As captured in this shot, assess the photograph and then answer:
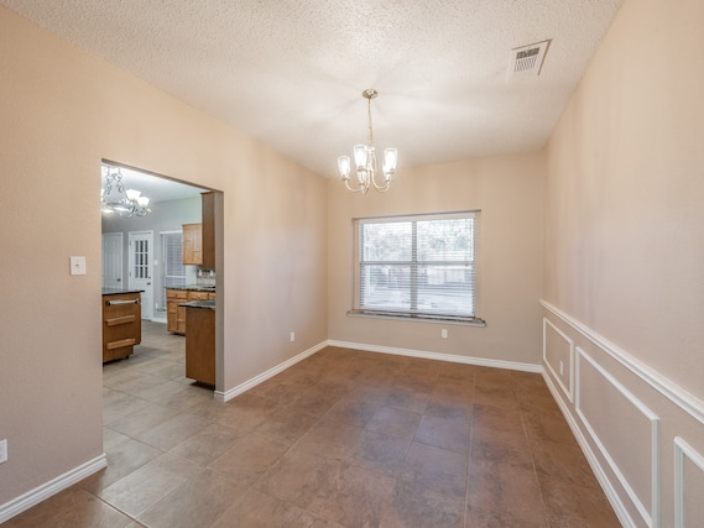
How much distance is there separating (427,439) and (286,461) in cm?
105

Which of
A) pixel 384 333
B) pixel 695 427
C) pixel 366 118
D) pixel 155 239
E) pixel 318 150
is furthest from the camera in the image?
pixel 155 239

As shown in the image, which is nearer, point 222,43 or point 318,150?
point 222,43

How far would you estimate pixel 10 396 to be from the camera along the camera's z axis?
1.62 m

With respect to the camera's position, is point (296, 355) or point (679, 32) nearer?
point (679, 32)

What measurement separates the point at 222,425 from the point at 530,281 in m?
3.63

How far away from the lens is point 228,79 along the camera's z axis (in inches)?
86.4

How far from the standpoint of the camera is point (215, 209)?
2908mm

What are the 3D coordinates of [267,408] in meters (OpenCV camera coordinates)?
(-0.77, 1.34, 2.71)

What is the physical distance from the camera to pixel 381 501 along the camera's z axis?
1642 millimetres

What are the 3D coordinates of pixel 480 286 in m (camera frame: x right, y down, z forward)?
(1.72, 0.30, 3.77)

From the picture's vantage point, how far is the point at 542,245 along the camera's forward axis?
3.43m

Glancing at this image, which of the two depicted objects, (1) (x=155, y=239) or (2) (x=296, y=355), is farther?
(1) (x=155, y=239)

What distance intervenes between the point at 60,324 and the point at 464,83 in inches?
124

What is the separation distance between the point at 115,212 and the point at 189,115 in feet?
15.1

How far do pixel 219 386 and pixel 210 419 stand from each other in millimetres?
398

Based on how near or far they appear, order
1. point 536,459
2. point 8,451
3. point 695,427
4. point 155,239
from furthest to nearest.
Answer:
point 155,239 → point 536,459 → point 8,451 → point 695,427

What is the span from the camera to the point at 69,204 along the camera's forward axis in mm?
1838

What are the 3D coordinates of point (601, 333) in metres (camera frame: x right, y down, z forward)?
(1.57, 0.43, 1.74)

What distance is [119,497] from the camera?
172cm

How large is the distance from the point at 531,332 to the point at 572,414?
1.33 m

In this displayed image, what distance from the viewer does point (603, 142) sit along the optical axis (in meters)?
1.72

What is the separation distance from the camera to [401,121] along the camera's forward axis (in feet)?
9.13
